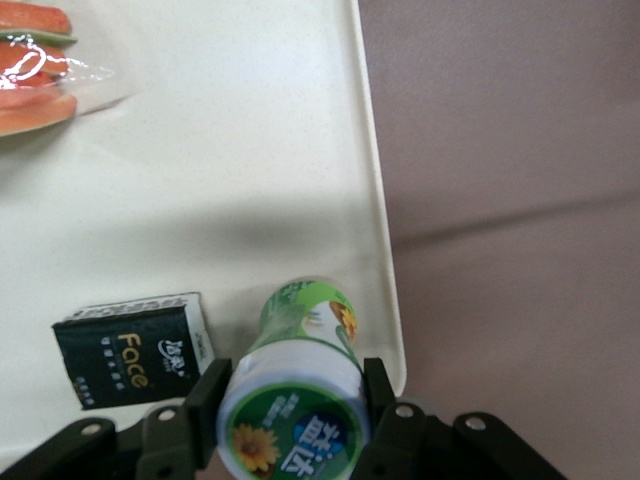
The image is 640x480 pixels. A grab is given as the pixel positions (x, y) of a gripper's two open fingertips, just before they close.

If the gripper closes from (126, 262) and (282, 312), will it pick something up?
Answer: No

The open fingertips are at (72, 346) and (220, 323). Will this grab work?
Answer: Yes

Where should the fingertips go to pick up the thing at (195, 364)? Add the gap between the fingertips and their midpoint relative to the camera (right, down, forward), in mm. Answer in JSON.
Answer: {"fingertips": [[125, 272], [158, 408]], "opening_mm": 88, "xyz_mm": [-106, 60, 223]}

